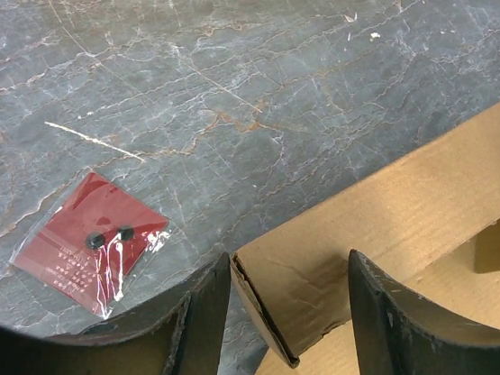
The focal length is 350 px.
Measure the width of the red packet from the image.
[A] 3.0 centimeters
[B] 5.8 centimeters
[C] 11.1 centimeters
B
How much is the distance from the red packet at (85, 251) to the box at (465, 220)?
[A] 37.3 centimeters
[B] 64.1 centimeters
[C] 21.7 centimeters
C
